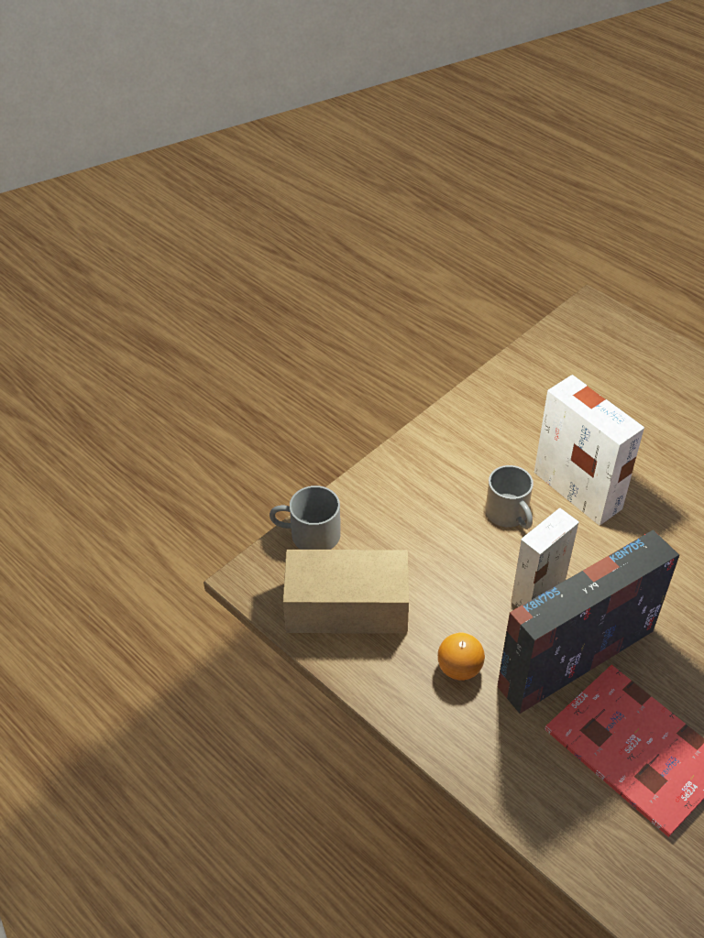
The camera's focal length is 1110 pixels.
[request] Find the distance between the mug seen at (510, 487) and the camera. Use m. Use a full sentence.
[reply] The distance from the camera to the mug seen at (510, 487) is 1.97 meters.
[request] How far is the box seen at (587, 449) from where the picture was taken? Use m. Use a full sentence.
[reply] Looking through the camera, the box seen at (587, 449) is about 1.86 meters away.
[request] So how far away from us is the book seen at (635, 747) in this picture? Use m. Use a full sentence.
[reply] The book seen at (635, 747) has a depth from the camera of 1.65 meters.
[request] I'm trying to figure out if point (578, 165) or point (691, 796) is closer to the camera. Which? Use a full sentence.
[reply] Comparing point (578, 165) and point (691, 796), the smaller distance from the camera belongs to point (691, 796).
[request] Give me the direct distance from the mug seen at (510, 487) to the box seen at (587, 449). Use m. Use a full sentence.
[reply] The box seen at (587, 449) lies at a distance from the mug seen at (510, 487) of about 0.17 meters.
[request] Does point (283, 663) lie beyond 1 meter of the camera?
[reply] yes
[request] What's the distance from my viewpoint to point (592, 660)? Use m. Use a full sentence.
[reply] The distance from the camera to point (592, 660) is 1.73 meters.
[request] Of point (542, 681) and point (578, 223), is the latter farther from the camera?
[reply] yes
